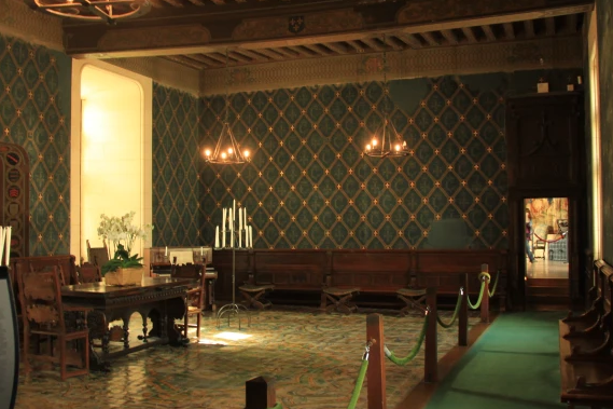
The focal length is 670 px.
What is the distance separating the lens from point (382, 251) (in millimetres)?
12659

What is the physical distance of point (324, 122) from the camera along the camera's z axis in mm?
13545

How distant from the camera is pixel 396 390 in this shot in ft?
20.6

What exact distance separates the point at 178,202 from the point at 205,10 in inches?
184

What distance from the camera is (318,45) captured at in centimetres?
1273

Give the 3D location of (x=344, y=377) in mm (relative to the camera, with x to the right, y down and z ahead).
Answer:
(376, 1726, 6776)

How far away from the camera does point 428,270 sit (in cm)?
1240

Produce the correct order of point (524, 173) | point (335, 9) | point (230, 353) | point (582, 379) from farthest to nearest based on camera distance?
point (524, 173) → point (335, 9) → point (230, 353) → point (582, 379)

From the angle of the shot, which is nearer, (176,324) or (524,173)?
(176,324)

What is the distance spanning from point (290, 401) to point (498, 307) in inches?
280

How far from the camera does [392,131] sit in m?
13.1

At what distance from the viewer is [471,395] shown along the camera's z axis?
20.0 ft

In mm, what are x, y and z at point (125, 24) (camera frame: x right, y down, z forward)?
(-2855, -2837, 10563)

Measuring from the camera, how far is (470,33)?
11748 millimetres

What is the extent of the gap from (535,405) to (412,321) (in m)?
5.18

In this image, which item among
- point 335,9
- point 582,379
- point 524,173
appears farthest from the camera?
point 524,173

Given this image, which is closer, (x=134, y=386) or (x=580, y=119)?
(x=134, y=386)

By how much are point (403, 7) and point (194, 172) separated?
21.3ft

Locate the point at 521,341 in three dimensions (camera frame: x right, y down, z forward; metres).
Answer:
(2.79, 1.77, 8.84)

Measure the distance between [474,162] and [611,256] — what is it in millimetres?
5725

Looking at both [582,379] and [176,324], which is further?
[176,324]

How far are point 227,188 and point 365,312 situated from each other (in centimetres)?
413

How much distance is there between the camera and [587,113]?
420 inches
